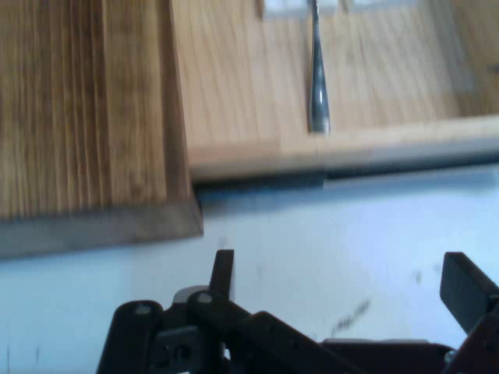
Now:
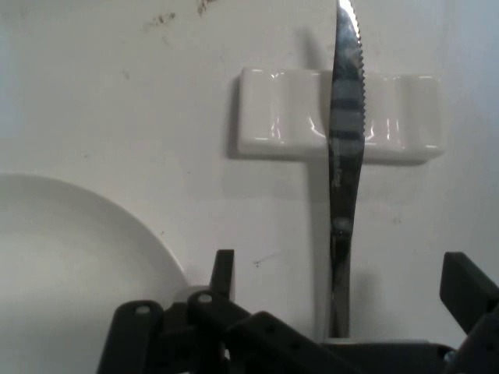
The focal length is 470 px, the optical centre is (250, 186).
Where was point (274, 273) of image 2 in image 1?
out of view
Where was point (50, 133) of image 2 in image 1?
out of view
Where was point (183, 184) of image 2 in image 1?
out of view
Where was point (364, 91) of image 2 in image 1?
out of view
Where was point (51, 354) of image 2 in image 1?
out of view
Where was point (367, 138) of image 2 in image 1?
out of view
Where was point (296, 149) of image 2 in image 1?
out of view
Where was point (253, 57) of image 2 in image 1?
out of view
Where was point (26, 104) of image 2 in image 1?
out of view
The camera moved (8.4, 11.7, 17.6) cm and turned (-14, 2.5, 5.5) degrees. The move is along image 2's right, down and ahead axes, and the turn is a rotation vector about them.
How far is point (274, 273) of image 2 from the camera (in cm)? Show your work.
Match in image 1: out of view, so can't triangulate
Depth: about 23.8 cm
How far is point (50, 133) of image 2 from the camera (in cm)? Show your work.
Match in image 1: out of view, so can't triangulate
Depth: about 23.8 cm
